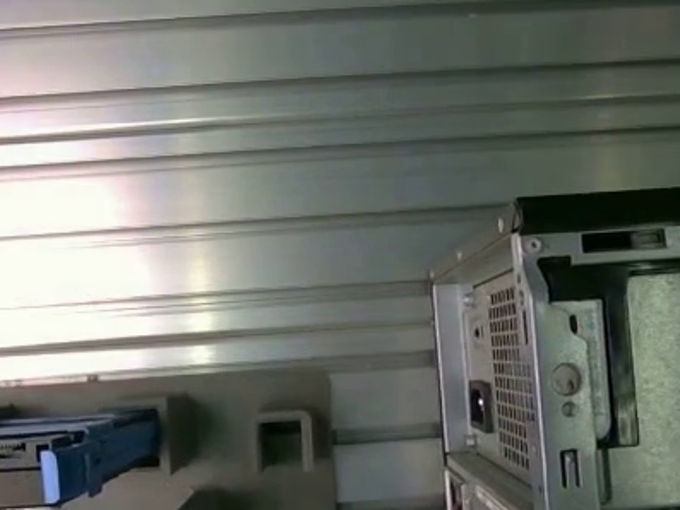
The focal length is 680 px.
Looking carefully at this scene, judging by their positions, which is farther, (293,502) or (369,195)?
(369,195)

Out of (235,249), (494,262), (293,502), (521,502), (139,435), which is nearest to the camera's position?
(521,502)

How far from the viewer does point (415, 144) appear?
15.37 inches

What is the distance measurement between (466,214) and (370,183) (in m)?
0.057

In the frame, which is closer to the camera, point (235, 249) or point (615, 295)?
point (615, 295)

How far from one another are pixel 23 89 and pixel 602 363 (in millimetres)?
342

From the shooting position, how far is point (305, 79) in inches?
15.52

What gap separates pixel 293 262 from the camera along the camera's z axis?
1.242ft

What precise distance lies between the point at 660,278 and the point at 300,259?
0.203m

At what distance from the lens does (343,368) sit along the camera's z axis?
0.370 meters

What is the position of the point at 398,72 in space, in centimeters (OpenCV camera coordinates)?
(3.3, -10.3, 39.6)

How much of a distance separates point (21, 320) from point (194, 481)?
131 millimetres

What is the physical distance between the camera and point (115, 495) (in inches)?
13.79

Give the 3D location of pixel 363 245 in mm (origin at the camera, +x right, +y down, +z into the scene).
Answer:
(13, -5, 381)

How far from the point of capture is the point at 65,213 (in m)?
0.380

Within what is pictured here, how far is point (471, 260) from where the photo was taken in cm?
28.4

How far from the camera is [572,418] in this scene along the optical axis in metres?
0.199

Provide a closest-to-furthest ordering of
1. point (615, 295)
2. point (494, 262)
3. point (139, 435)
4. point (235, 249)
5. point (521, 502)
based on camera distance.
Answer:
point (615, 295)
point (521, 502)
point (494, 262)
point (139, 435)
point (235, 249)

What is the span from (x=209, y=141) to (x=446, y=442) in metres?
0.212

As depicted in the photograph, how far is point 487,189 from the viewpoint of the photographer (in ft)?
1.272

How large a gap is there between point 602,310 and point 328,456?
19.8 cm

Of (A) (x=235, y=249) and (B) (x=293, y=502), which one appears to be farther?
(A) (x=235, y=249)

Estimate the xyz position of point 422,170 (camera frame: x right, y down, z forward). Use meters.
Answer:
(0.046, -0.047, 0.388)
